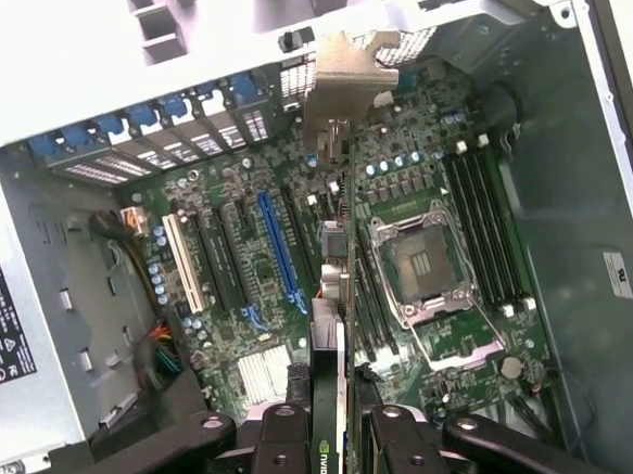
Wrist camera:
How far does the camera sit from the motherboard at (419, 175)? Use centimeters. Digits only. 37.8
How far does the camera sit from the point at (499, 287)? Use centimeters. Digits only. 37.9
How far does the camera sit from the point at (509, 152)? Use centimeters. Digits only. 36.2
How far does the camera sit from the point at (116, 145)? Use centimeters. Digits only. 26.5
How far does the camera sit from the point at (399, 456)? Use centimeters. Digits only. 8.6
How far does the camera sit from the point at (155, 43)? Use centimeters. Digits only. 34.7
